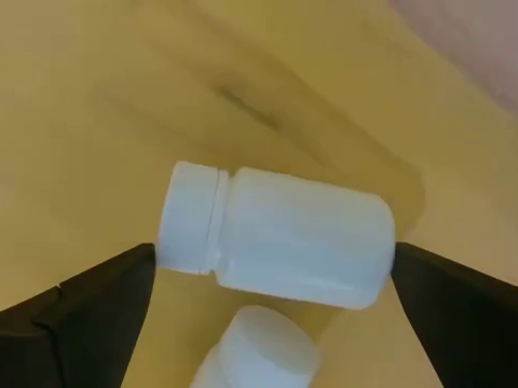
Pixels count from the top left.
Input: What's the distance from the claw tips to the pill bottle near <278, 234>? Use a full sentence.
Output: The pill bottle near <278, 234> lies roughly 1.2 cm from the fingertips.
